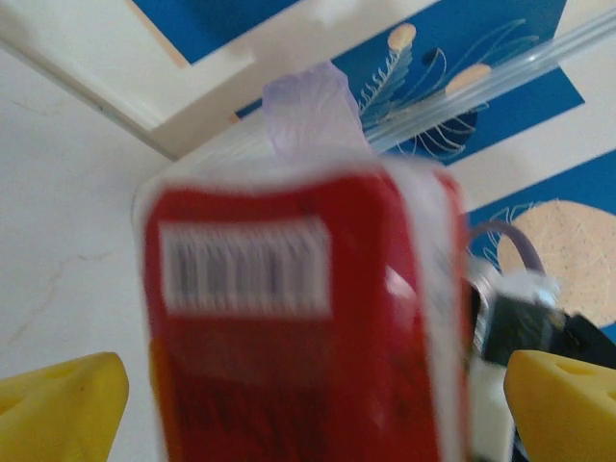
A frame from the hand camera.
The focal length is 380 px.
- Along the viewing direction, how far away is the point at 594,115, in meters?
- About 0.742 m.
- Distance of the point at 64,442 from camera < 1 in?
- No.
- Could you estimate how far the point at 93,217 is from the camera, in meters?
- About 0.412 m.
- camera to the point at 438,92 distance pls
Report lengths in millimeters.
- About 790 mm.
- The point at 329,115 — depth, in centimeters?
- About 38.5 cm.
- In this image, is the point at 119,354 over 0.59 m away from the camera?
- No.
